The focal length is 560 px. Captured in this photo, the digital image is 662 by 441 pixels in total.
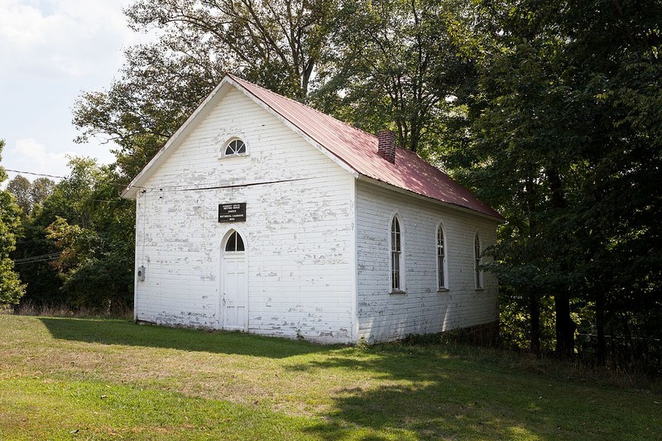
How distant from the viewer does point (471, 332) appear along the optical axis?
21328mm

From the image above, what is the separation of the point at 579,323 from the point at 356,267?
701 inches

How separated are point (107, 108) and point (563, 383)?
2828 centimetres

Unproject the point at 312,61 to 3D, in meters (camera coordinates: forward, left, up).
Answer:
(34.06, 1.14, 9.69)

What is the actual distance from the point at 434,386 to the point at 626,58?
8754 millimetres

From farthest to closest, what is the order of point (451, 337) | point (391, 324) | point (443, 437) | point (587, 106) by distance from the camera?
1. point (451, 337)
2. point (391, 324)
3. point (587, 106)
4. point (443, 437)

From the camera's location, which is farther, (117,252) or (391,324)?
(117,252)

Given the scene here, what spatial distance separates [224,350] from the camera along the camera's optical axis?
41.7 feet

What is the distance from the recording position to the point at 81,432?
6297 millimetres

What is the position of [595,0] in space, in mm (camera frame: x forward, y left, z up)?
(13469, -6379, 5311)

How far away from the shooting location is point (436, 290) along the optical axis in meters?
19.0

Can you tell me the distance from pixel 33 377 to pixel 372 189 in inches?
381

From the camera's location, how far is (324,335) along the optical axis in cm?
1486

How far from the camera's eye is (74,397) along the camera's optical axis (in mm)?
7707

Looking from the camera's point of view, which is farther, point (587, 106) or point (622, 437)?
point (587, 106)

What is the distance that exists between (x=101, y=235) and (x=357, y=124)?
67.5 feet

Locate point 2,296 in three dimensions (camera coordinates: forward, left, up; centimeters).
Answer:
(4078, 2403, -556)

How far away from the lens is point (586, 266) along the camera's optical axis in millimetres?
14938

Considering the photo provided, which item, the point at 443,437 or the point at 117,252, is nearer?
the point at 443,437

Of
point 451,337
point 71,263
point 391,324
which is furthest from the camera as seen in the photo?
point 71,263

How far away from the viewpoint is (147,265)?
18.5 metres

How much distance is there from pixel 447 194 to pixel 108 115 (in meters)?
20.8

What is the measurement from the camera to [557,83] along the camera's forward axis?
567 inches
